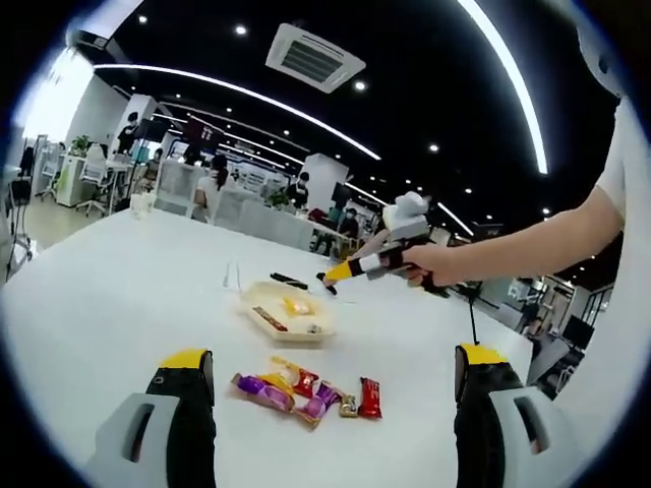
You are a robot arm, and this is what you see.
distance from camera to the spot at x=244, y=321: 36.8 cm.
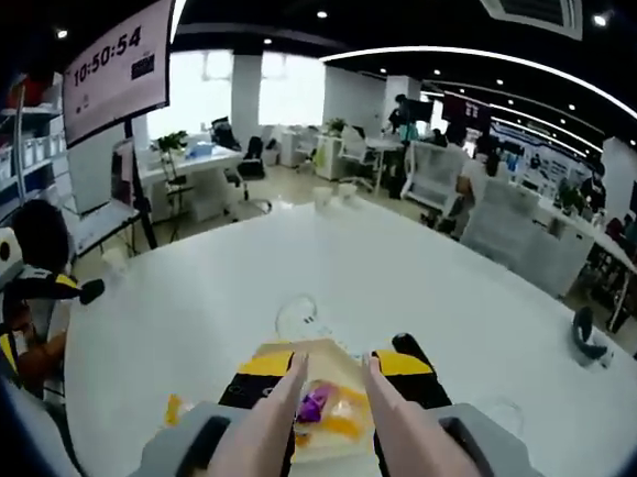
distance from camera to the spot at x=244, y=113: 408.9 cm.
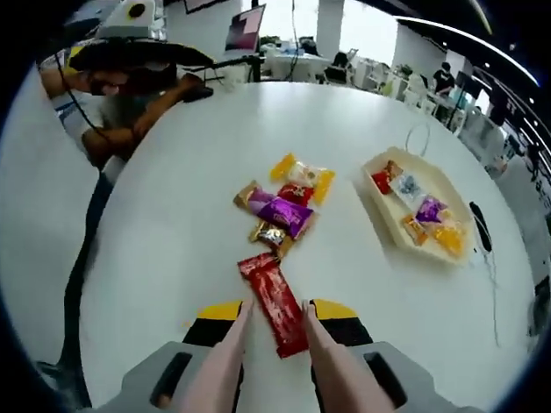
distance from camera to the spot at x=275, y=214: 18.7 cm.
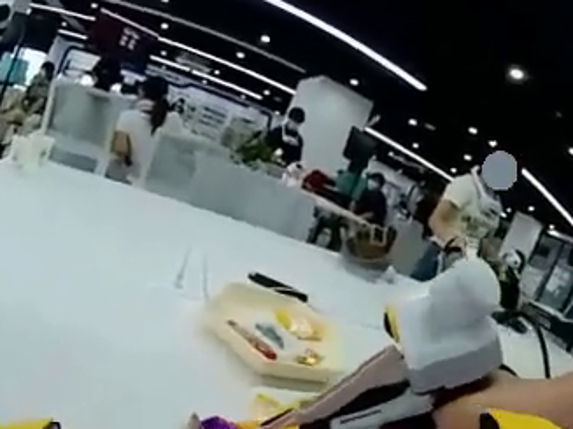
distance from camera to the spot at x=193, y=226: 81.4 cm.
